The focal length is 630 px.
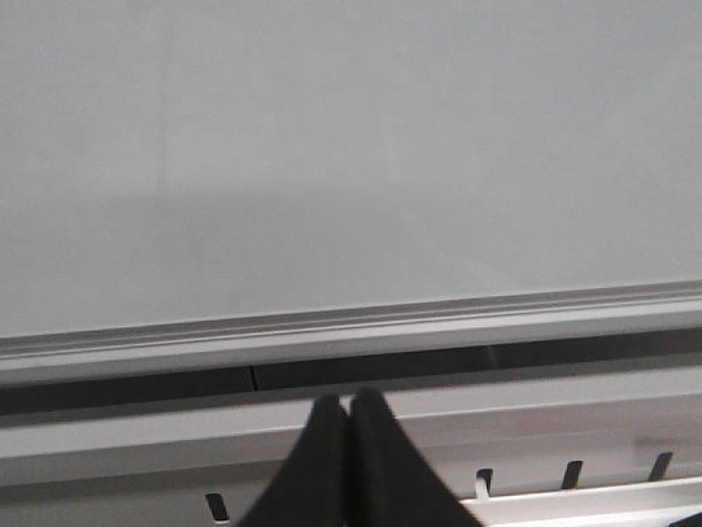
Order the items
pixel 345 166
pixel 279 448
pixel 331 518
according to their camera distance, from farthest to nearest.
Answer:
pixel 279 448, pixel 345 166, pixel 331 518

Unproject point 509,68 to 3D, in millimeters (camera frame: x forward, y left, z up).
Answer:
(226, -56, 69)

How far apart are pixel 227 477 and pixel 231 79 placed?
6.95 inches

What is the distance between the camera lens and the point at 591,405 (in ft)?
0.83

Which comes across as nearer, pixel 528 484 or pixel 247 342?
pixel 247 342

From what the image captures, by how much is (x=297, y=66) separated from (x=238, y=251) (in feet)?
0.23

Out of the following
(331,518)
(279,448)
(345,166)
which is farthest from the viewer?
(279,448)

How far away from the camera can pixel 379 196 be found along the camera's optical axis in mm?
239

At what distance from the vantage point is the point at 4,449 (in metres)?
0.24

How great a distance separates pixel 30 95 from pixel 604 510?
290mm

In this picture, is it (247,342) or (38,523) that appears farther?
(38,523)

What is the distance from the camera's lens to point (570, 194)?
25.6 centimetres

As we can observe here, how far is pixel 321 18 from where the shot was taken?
0.20 m

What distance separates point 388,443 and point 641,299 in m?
0.21

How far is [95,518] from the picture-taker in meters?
0.29

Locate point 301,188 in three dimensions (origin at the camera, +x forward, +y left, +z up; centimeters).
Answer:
(23.0, 1.8, 2.7)

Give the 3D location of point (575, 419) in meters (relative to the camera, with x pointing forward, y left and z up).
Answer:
(0.258, -0.091, -0.063)

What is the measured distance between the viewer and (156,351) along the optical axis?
231 mm

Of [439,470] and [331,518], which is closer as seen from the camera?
[331,518]

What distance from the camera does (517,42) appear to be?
222 mm

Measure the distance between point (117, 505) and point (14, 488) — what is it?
0.142ft

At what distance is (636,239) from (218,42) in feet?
0.62

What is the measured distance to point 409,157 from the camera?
0.23 meters
